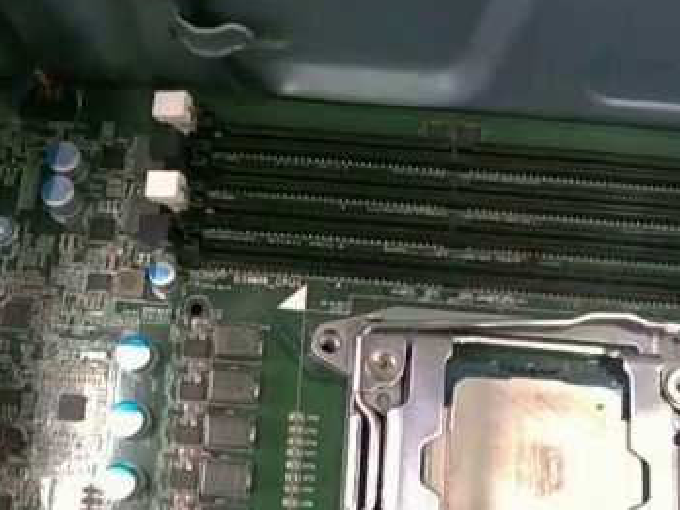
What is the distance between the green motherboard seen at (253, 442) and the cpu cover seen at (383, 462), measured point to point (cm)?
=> 3.0
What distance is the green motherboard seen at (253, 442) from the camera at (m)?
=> 0.173
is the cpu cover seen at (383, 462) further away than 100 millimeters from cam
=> Yes
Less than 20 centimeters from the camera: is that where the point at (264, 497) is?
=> Yes
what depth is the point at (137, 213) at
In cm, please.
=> 18.9
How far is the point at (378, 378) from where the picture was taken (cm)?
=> 17.6
